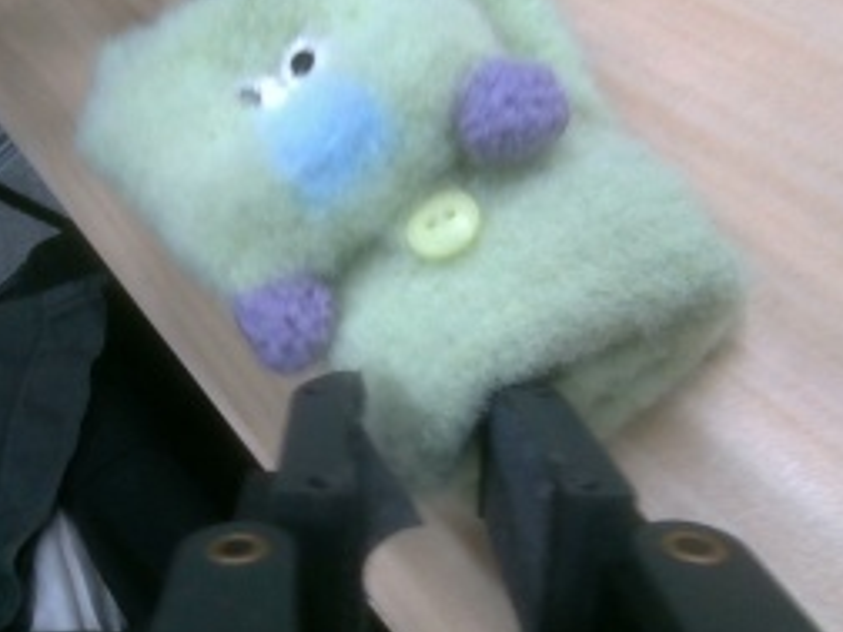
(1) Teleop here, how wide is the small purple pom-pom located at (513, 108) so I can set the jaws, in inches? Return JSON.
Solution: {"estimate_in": 0.6}
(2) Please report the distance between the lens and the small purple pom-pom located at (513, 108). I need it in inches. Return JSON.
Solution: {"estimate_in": 4.1}
